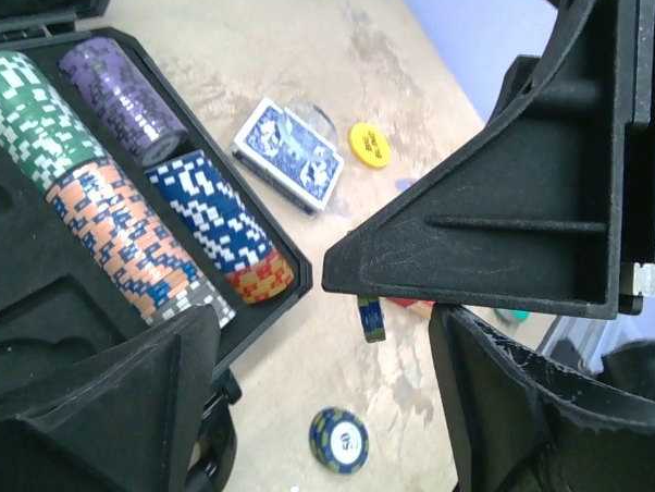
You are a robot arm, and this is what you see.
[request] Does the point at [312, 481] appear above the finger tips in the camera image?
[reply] No.
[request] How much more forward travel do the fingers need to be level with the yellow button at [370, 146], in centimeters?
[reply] Approximately 31.1 centimeters.
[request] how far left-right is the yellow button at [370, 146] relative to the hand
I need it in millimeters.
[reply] Right 29 millimeters.
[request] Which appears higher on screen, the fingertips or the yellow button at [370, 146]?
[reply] The yellow button at [370, 146].
